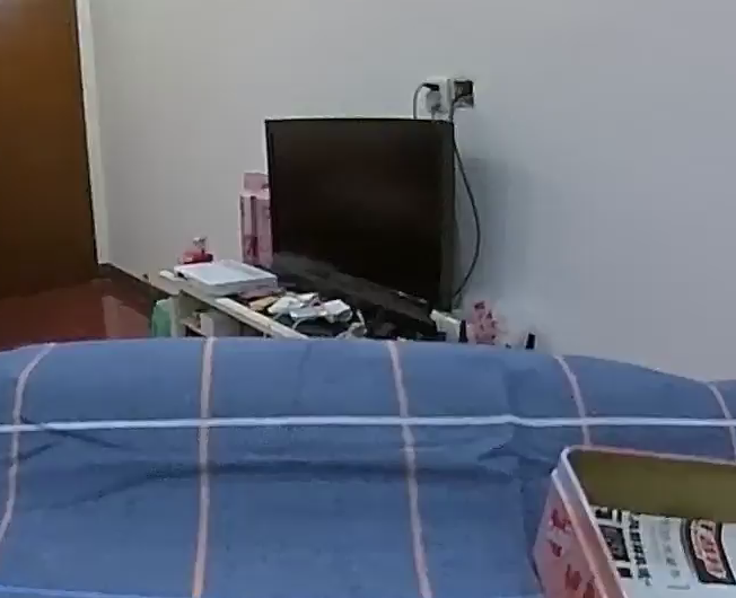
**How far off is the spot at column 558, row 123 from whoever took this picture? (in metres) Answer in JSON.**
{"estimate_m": 1.47}

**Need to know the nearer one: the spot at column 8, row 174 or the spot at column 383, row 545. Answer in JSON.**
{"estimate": "spot at column 383, row 545"}

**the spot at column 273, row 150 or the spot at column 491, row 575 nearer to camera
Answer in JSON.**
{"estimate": "spot at column 491, row 575"}

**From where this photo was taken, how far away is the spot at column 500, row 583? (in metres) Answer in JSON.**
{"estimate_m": 0.26}

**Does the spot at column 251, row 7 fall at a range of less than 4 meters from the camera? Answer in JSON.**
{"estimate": true}

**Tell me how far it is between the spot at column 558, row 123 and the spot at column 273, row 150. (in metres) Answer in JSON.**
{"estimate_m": 0.95}

